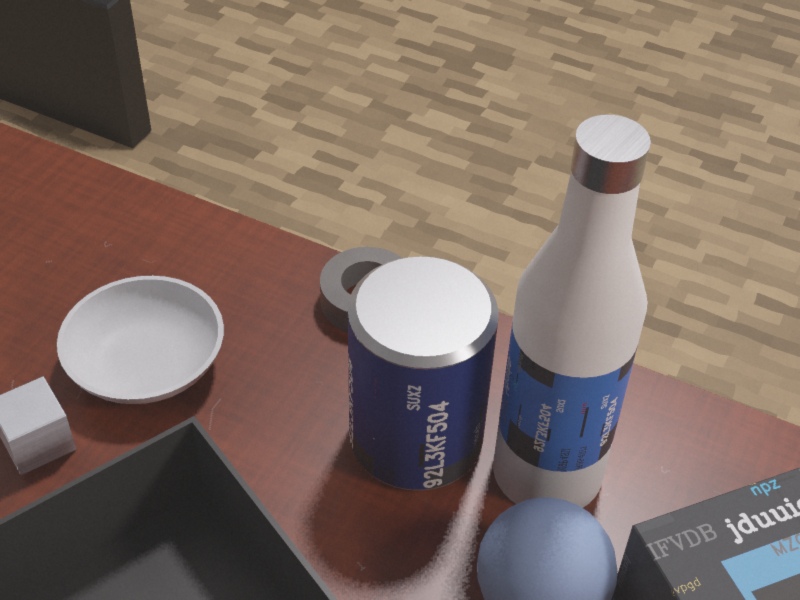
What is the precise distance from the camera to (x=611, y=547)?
55.9cm

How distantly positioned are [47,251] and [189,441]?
223 millimetres

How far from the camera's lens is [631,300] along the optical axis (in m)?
0.53

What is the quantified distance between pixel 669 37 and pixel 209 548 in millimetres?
1718

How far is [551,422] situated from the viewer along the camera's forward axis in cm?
57.2

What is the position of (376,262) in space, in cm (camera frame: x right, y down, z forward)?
(-1.4, -2.3, 72.8)

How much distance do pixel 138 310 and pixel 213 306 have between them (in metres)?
0.05

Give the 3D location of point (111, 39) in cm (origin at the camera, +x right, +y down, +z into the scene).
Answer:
(-41.7, -37.7, 171.8)

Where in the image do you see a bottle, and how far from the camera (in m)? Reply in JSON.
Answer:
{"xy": [576, 326], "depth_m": 0.524}

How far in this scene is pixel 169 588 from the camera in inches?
23.25

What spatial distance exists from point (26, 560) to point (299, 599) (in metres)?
0.13

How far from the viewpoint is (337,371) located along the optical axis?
2.271ft

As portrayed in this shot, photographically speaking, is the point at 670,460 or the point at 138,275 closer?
the point at 670,460

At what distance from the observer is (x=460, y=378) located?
571mm

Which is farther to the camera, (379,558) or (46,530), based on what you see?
(379,558)

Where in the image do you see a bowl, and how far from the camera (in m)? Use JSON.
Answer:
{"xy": [140, 339], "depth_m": 0.700}

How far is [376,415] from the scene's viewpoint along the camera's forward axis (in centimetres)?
59.7

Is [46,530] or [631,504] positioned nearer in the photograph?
[46,530]

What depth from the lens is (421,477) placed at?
62.3cm
